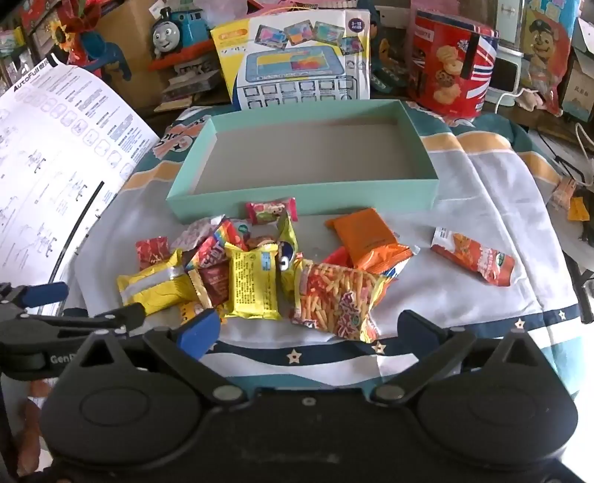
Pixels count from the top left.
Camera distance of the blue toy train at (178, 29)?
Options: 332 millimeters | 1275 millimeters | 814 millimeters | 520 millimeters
520 millimeters
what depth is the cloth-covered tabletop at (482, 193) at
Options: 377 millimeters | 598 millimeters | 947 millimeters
377 millimeters
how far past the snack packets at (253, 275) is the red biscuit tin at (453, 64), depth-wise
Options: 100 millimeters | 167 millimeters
100 millimeters
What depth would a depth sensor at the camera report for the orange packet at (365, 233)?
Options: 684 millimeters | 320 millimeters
320 millimeters
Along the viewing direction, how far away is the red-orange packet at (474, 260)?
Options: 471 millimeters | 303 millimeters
303 millimeters
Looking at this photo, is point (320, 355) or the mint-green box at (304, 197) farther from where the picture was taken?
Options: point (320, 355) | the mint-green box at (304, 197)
the mint-green box at (304, 197)
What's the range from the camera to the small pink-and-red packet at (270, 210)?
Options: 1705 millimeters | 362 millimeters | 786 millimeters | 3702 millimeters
362 millimeters
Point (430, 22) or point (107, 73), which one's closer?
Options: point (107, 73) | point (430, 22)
point (430, 22)
